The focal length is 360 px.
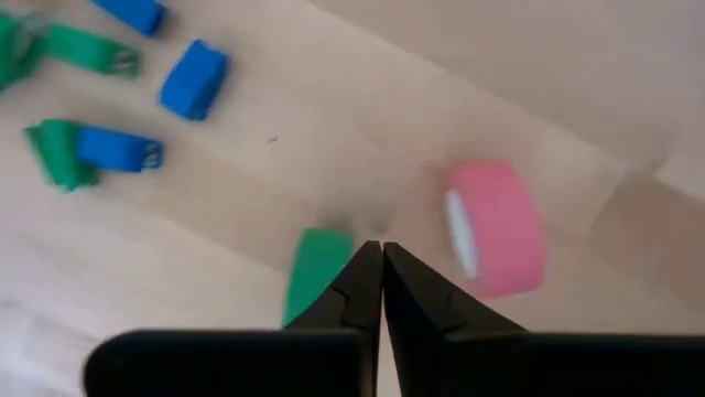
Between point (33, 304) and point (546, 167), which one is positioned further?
point (33, 304)

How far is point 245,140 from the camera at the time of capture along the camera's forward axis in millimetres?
196

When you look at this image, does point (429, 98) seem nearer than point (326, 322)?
No

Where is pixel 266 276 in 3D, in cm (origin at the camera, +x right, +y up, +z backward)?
(-5.0, -4.6, -21.0)

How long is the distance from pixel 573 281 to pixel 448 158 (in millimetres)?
102

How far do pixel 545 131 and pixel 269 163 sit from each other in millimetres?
150

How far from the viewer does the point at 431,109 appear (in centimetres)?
18.9

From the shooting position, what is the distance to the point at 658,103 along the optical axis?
0.605 feet

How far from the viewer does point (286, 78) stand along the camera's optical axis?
0.19 m

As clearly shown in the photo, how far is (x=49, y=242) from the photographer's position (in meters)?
0.21

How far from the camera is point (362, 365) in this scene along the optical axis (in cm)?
3.5

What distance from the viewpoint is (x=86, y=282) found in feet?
0.71

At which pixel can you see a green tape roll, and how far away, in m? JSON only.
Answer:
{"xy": [314, 275], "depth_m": 0.148}

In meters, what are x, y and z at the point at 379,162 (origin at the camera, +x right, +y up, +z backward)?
(0.016, 0.020, -0.195)

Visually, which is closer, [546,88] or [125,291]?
[546,88]

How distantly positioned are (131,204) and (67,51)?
8.3 centimetres

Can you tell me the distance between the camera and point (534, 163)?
0.19m

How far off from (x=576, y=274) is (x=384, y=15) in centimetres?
17.7
